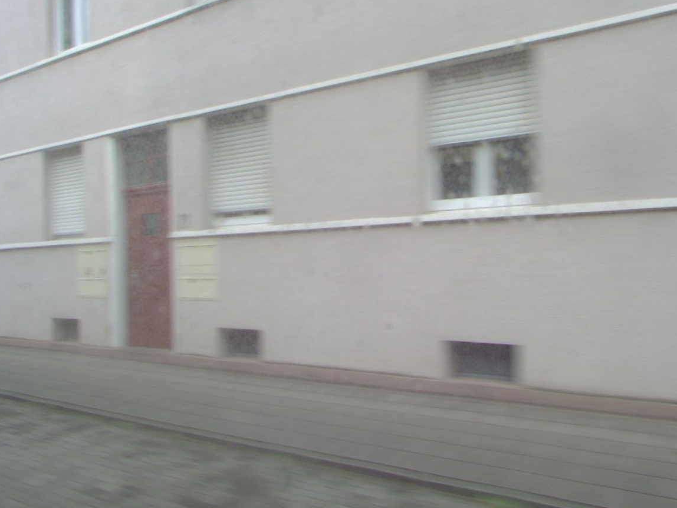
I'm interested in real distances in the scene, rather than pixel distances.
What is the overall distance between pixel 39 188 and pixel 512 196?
8.46 metres

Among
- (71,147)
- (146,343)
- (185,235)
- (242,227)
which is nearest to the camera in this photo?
(242,227)

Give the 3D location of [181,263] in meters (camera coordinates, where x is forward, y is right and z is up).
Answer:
(8.35, -2.21, -0.13)

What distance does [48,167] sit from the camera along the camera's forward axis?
10.4m

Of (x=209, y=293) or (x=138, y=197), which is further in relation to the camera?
(x=138, y=197)

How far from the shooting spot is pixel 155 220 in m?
9.93

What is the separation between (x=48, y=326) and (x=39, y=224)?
173 centimetres

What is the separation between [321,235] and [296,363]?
1.55m

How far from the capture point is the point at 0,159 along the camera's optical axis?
11.3 m

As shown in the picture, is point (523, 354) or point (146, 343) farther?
point (146, 343)

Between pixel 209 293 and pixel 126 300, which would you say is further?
pixel 126 300

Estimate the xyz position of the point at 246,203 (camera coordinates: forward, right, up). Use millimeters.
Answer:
(7865, -1221, 652)

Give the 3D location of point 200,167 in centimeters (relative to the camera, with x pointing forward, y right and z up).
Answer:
(817, -189, 114)

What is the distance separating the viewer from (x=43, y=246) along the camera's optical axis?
34.3 ft

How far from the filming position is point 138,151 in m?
9.72

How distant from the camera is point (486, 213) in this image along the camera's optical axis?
18.9 ft

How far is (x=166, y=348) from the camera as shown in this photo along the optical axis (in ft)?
28.9

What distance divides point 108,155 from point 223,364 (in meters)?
3.87

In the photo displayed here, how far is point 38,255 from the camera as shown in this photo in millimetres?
10530

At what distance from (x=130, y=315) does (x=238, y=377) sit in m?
2.89

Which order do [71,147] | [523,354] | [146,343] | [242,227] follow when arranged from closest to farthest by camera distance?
[523,354] < [242,227] < [146,343] < [71,147]

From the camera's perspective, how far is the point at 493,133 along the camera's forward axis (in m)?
5.87

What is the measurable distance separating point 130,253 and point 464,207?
5.66 m
